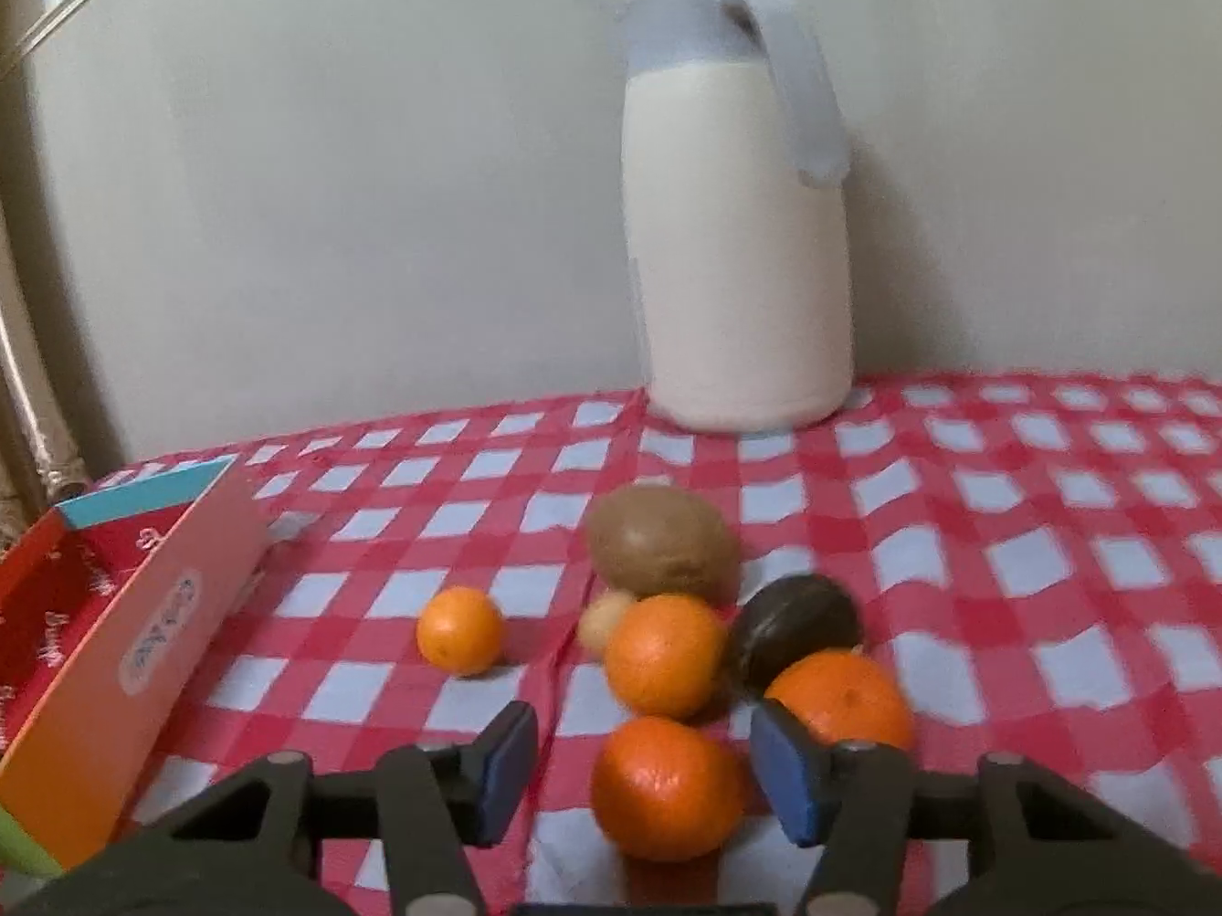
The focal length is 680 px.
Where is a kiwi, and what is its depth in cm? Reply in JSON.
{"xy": [653, 541], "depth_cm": 23.0}
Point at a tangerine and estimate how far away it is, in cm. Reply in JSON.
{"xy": [668, 792], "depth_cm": 15.0}
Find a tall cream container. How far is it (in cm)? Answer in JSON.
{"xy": [734, 144], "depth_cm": 28.3}
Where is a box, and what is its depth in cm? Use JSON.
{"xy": [110, 652], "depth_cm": 19.8}
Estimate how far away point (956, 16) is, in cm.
31.4
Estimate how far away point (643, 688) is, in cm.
19.1
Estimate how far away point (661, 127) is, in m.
0.29
